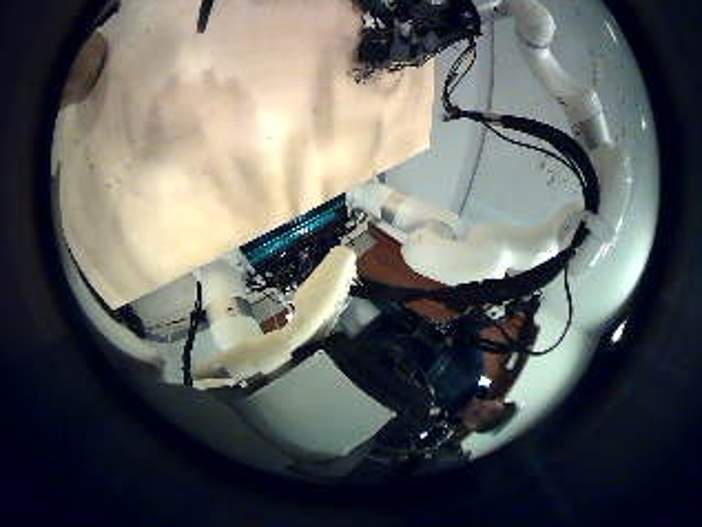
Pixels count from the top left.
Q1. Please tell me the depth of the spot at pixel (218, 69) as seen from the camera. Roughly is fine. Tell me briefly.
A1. The distance from the camera to the spot at pixel (218, 69) is 8 centimetres.

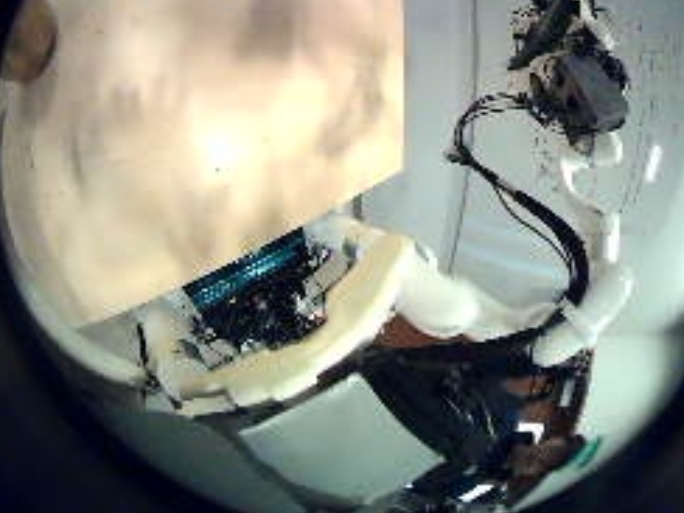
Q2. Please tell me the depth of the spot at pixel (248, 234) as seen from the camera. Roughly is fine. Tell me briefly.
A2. The distance from the camera to the spot at pixel (248, 234) is 41 centimetres.

